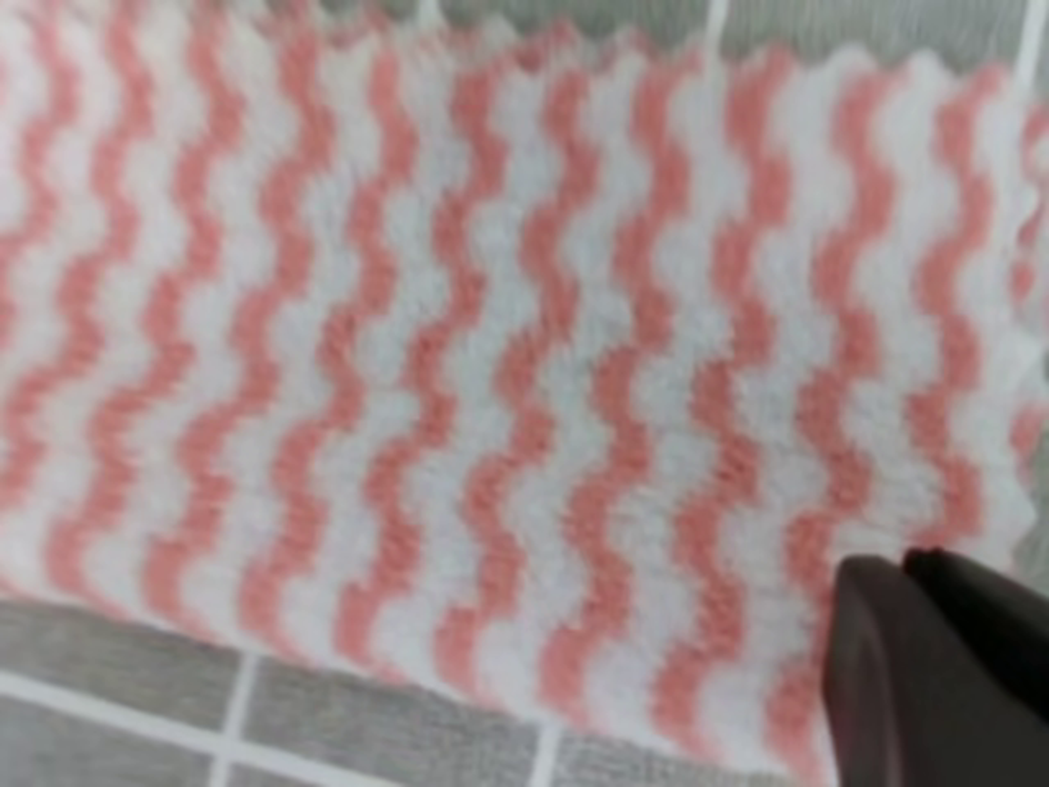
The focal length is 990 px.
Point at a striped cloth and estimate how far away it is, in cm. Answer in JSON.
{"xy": [494, 361], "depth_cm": 16.0}
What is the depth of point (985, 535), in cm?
14.5
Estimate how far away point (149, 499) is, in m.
0.163
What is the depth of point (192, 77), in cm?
17.5
